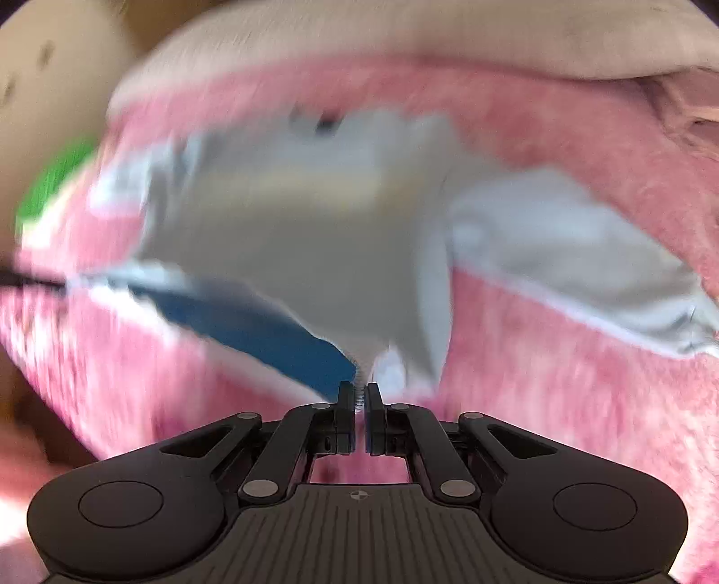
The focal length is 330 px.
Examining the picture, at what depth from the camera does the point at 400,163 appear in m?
0.396

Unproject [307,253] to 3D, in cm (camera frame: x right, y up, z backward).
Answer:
(-5.7, 6.3, -35.2)

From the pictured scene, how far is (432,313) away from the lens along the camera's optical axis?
29.9 centimetres

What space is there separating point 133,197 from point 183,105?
328 mm

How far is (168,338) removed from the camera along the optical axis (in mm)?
330

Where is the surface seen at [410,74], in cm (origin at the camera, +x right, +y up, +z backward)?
(9.0, 43.9, -50.5)

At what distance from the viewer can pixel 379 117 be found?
17.87 inches

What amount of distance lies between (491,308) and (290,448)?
26.5cm

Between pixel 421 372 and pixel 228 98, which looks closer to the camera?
pixel 421 372

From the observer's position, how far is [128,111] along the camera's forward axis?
70.1cm

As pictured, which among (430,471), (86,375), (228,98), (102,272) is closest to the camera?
(430,471)

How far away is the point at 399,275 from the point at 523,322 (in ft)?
0.417

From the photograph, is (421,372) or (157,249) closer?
(421,372)

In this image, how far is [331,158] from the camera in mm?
423

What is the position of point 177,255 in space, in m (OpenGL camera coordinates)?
(-0.234, 0.073, -0.379)

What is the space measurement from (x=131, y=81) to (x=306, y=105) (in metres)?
0.655

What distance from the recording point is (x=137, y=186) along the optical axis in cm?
50.4

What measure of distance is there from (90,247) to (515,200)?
2.218 ft

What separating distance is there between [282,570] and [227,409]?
0.275m

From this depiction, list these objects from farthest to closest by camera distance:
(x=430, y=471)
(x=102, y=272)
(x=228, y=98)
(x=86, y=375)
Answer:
(x=228, y=98) > (x=102, y=272) > (x=86, y=375) > (x=430, y=471)

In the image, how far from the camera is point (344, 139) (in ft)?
1.441

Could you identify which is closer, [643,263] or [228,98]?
[643,263]

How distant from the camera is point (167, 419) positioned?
0.946 feet
